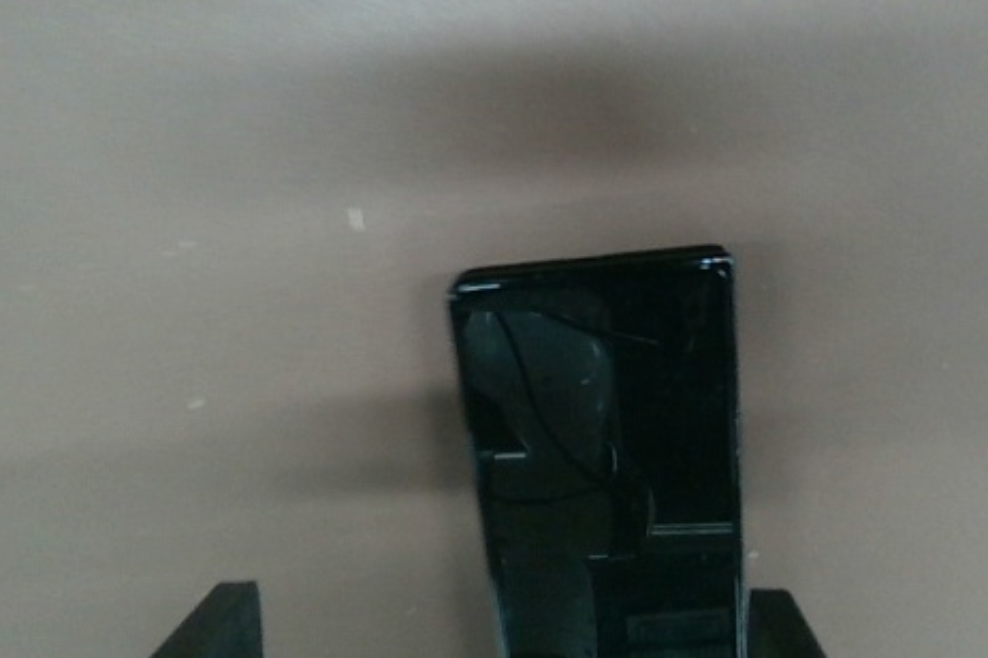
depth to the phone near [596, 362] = 209 mm.
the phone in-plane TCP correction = Right by 19 mm / up by 40 mm.
